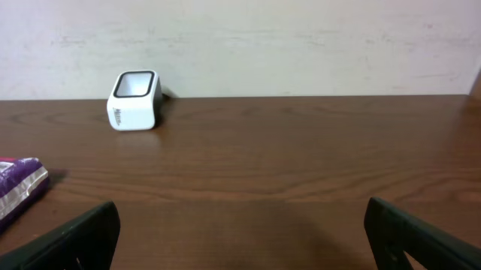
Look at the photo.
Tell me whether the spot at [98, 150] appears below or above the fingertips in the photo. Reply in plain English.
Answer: The spot at [98, 150] appears above the fingertips in the photo.
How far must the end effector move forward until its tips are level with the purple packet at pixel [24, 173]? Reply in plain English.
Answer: Roughly 185 mm.
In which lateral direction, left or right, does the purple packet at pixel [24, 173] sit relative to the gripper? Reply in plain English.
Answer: Left for the purple packet at pixel [24, 173].
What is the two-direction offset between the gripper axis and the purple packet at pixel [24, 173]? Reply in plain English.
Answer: Move 274 mm to the left and 103 mm down.
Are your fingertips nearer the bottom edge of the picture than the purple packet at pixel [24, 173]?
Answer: Yes.
